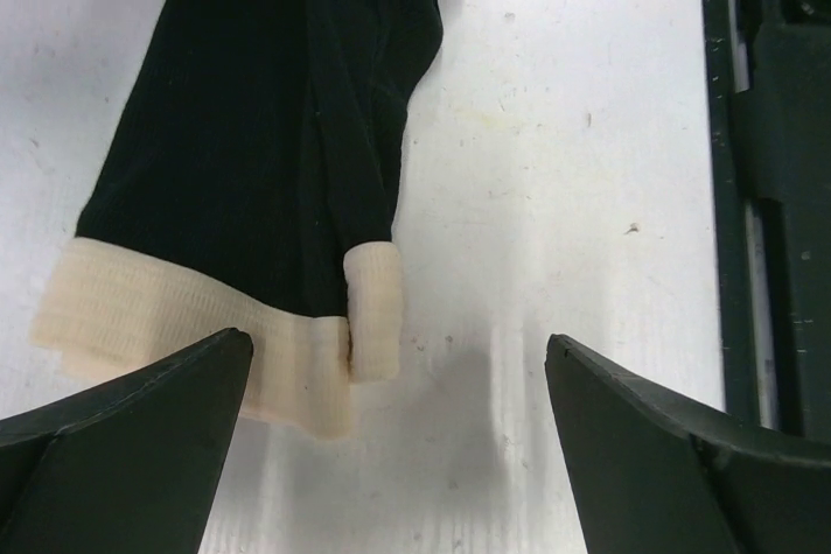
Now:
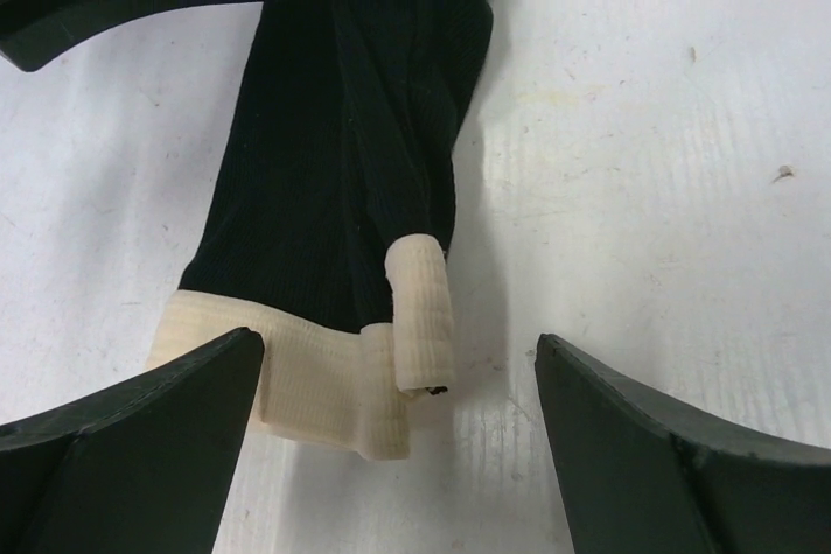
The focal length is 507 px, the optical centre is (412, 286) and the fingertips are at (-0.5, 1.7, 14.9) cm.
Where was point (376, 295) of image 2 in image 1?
[329, 288]
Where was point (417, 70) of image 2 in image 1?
[378, 71]
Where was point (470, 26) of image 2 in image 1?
[421, 37]
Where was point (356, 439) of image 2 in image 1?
[298, 417]
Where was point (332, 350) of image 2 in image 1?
[276, 330]
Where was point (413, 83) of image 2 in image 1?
[376, 84]
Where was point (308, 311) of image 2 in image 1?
[251, 287]
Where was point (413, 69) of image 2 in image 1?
[376, 69]
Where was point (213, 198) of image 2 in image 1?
[116, 129]
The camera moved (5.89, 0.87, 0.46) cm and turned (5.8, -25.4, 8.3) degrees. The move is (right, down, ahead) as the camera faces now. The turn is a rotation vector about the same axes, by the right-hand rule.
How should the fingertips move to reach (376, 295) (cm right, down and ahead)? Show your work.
Match in image 1: (329, 288)
Lens distortion: small
Corrected for the turn = (329, 288) rotated by (-5.8, 25.4, -8.3) degrees = (563, 336)
Parallax in x = 563 - 376 = 187 px
Pixels from centre = 563 - 412 = 151 px
Depth = (focal length · move right - pixels from centre · move ahead) / parallax = (507 · 5.89 - 151 · 0.46) / 187 = (2986.23 - 69.46) / 187 = 2916.77 / 187 = 15.6 cm
Right of the camera = (x - centre x) · depth / focal length = (376 - 412) · 15.6 / 507 = -1.1 cm
Down from the camera = (y - centre y) · depth / focal length = (295 - 286) · 15.6 / 507 = 0.3 cm
Offset = (right, down, depth) - fingertips = (-1.1, 0.3, 15.6) - (-0.5, 1.7, 14.9) = (-0.6, -1.4, 0.7) cm
Between the fingers? maybe
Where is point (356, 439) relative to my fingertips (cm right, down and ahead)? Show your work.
Match in image 1: (298, 417)
Lens distortion: small
Corrected for the turn = (298, 417) rotated by (-5.8, 25.4, -8.3) degrees = (551, 474)
Parallax in x = 551 - 356 = 195 px
Pixels from centre = 551 - 412 = 139 px
Depth = (focal length · move right - pixels from centre · move ahead) / parallax = (507 · 5.89 - 139 · 0.46) / 195 = (2986.23 - 63.94) / 195 = 2922.29 / 195 = 15.0 cm
Right of the camera = (x - centre x) · depth / focal length = (356 - 412) · 15.0 / 507 = -1.7 cm
Down from the camera = (y - centre y) · depth / focal length = (439 - 286) · 15.0 / 507 = 4.5 cm
Offset = (right, down, depth) - fingertips = (-1.7, 4.5, 15.0) - (-0.5, 1.7, 14.9) = (-1.2, 2.8, 0.1) cm
Between the fingers? no
